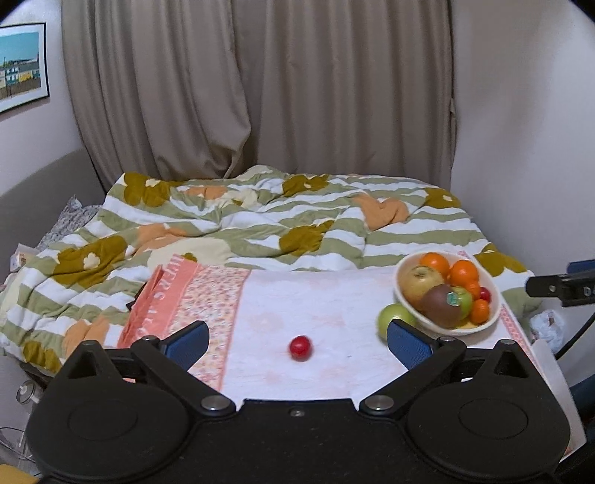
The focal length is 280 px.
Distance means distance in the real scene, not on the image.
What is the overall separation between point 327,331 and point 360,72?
1329 mm

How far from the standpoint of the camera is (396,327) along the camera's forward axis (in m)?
0.126

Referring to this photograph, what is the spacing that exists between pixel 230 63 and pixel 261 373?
4.339ft

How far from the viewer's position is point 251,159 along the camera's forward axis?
4.780ft

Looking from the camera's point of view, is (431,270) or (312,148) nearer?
(431,270)

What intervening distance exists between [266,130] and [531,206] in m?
1.292

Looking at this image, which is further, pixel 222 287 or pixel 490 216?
pixel 490 216

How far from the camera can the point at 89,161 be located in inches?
49.77

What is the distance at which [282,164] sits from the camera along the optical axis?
1.500 m

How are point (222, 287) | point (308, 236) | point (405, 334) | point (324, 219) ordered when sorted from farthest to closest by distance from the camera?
point (324, 219)
point (308, 236)
point (222, 287)
point (405, 334)

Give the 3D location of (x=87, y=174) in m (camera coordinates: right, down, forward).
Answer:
(-1.261, -0.513, 1.251)

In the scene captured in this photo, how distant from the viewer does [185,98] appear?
3.801ft

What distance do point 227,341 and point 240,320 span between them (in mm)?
45

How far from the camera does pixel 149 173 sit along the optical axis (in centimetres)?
140.0

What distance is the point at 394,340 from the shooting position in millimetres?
128

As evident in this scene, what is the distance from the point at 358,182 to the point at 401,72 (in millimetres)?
673

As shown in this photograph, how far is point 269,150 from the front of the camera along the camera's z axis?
4.695 ft

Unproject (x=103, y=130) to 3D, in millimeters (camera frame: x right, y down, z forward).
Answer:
(-1153, -765, 1217)

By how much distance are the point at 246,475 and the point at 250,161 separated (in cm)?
155.9

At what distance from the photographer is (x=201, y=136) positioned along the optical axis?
1310mm

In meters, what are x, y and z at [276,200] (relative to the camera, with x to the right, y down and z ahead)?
(-0.094, -0.254, 1.183)

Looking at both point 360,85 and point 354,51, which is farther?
point 360,85

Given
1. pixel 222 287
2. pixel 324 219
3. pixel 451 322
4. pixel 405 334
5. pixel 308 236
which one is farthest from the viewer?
pixel 324 219
